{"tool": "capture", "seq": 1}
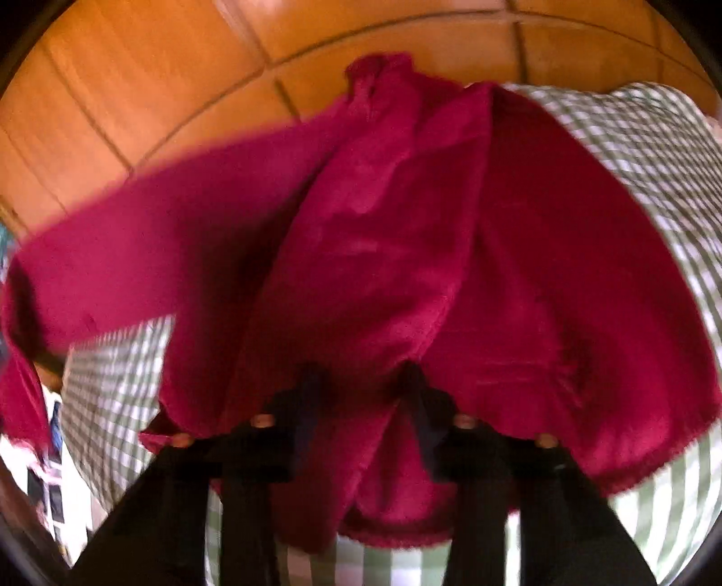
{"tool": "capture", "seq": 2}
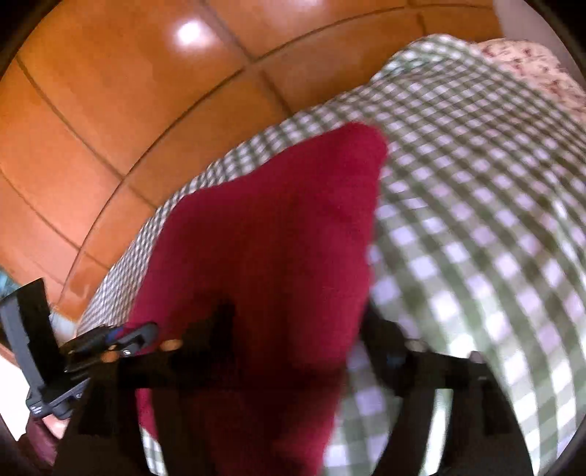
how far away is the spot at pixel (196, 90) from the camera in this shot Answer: About 33.7 cm
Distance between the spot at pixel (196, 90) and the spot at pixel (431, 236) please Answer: About 45.8 cm
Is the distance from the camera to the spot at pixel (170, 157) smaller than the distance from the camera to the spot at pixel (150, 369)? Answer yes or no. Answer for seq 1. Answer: No
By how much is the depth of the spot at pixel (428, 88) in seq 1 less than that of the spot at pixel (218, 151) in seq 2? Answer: 20.0 cm
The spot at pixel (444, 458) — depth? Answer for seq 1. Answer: About 6.7 cm
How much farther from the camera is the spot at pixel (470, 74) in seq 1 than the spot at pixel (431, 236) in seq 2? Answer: 15.9 cm
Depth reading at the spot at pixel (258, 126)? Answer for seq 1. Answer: About 38.5 cm
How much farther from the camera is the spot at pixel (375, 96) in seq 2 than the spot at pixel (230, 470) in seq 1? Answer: 23.1 cm
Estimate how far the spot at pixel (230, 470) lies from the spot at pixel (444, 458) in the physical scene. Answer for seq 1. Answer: About 6.0 cm
